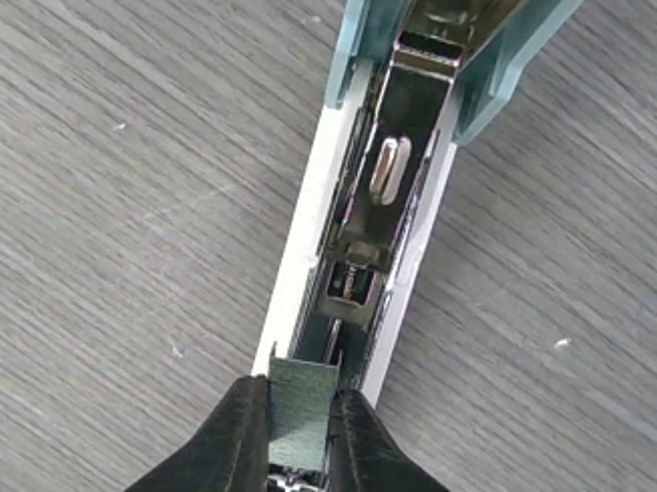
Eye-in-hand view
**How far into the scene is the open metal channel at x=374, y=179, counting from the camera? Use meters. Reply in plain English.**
The open metal channel at x=374, y=179 sits 0.142 meters from the camera.

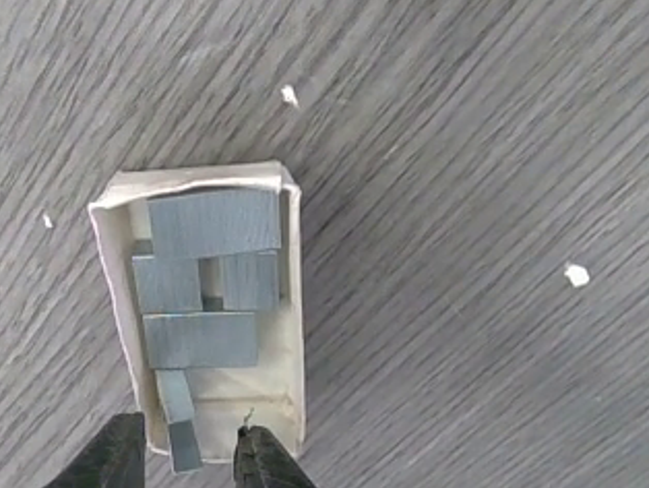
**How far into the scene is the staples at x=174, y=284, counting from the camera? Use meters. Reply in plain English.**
The staples at x=174, y=284 sits 0.139 meters from the camera.

